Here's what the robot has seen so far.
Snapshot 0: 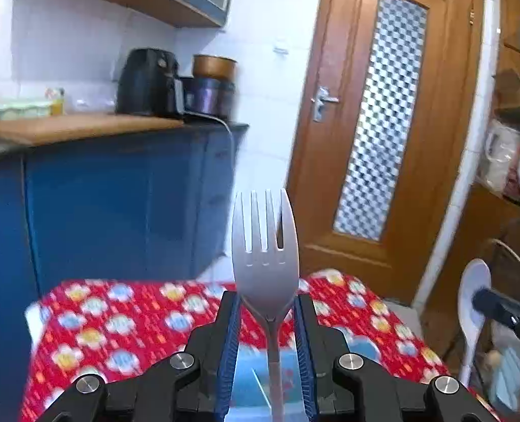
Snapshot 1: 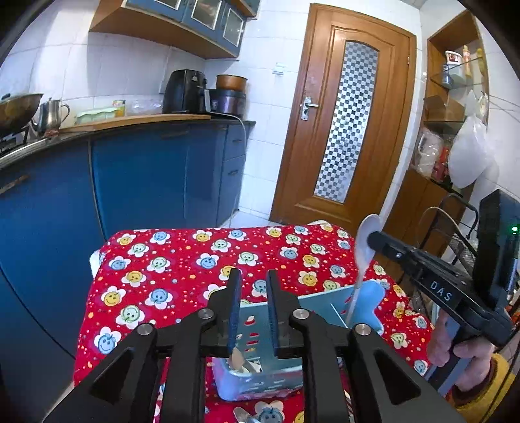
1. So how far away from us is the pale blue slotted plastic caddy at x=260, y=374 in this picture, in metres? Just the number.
0.10
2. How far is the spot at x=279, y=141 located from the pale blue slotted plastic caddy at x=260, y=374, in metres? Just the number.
1.50
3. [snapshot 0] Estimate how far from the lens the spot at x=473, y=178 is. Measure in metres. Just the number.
1.27
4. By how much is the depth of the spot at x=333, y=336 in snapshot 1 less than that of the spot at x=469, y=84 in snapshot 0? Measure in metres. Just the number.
1.15
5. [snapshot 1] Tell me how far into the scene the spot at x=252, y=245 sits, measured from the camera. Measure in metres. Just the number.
0.40
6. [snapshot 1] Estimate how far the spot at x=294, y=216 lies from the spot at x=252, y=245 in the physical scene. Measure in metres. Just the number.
1.27
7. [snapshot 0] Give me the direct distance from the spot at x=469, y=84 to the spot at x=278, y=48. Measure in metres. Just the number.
1.00
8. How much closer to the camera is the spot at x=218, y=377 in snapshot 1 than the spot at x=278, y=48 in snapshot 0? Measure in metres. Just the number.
1.33
